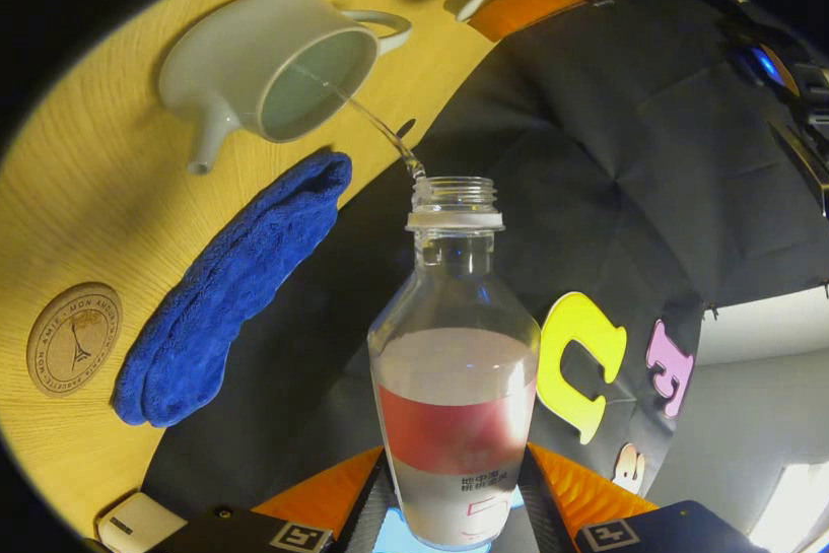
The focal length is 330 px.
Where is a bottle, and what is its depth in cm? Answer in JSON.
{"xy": [453, 333], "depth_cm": 8.9}
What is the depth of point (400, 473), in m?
0.106
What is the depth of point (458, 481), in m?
0.095
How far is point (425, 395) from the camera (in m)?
0.086
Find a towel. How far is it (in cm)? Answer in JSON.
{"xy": [254, 245], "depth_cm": 24.3}
